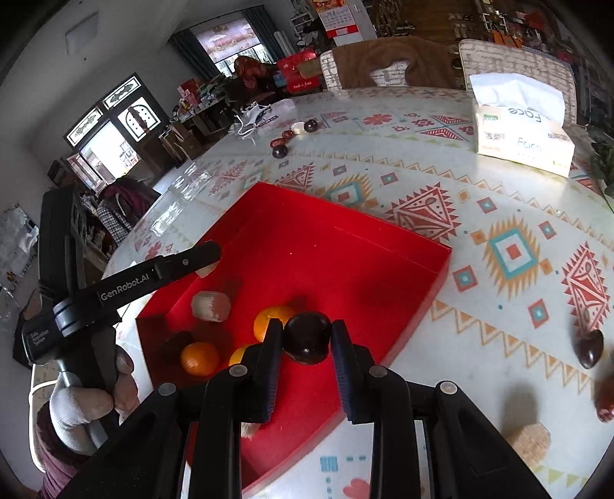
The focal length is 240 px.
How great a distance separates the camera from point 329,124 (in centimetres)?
38.7

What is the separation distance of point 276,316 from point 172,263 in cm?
7.9

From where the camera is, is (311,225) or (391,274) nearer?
(391,274)

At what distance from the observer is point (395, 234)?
0.163m

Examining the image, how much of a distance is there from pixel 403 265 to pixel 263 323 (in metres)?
0.113

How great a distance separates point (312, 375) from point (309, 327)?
66 millimetres

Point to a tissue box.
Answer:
(524, 127)

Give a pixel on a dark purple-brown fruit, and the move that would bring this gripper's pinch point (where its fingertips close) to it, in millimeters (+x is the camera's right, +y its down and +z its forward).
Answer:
(307, 338), offset (1, -3, -25)

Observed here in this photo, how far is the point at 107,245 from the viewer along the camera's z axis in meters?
2.326

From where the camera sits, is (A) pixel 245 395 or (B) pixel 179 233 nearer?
(A) pixel 245 395

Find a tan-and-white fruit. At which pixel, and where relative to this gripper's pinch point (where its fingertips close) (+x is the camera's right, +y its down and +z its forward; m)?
(211, 306), offset (-0.083, 0.000, 0.068)

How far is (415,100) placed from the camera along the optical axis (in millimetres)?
339

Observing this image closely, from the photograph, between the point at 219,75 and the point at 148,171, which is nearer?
the point at 219,75

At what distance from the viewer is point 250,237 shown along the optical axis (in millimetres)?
267

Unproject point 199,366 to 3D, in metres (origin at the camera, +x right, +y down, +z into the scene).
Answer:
(-0.084, 0.082, 0.166)

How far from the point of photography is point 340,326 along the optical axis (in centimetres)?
10.6

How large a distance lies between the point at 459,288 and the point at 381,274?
0.063 metres

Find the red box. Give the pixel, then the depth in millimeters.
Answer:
[384, 265], 178 millimeters

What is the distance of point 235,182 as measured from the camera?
390mm

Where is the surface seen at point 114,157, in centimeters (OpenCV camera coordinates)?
(-371.0, -212.1, 316.3)

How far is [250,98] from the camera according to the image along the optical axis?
8.868 feet
